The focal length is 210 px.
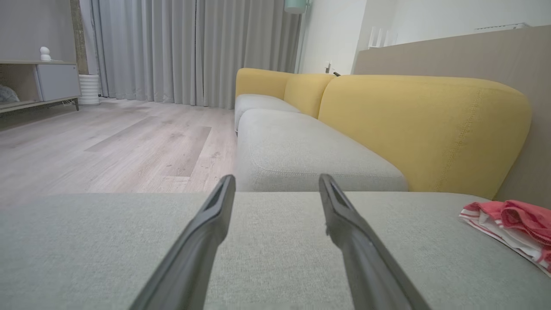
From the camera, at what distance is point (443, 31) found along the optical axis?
4.132ft

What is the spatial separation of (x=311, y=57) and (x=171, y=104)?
2.181m

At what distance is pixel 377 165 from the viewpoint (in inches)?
28.47

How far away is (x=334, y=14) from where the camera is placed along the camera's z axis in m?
2.141

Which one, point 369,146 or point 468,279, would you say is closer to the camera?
point 468,279

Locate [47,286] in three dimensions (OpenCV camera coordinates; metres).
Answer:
(-0.217, 0.117, 0.185)

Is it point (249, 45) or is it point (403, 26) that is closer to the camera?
point (403, 26)

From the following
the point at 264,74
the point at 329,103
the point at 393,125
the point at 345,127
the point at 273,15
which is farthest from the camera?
the point at 273,15

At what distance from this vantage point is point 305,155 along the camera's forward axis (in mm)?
693

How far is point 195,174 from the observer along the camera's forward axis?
123.3 centimetres

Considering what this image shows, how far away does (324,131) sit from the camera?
1051mm

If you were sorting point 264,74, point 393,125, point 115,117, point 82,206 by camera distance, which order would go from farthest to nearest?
point 264,74, point 115,117, point 393,125, point 82,206

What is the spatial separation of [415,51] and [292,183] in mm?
1148

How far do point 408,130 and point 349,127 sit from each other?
428 mm

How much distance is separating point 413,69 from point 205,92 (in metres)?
3.011

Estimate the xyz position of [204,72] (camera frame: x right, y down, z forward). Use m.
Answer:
(-1.120, -1.451, 3.291)

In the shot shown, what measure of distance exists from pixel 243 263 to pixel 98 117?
2621 mm

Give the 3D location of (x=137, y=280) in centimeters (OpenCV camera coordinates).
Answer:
(-13.7, 11.6, 20.4)

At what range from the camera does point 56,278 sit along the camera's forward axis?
19.4cm

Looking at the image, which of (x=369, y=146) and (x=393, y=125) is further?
(x=369, y=146)

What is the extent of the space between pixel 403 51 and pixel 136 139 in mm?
1985

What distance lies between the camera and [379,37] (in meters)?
1.654

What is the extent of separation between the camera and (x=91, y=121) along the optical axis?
191.3cm
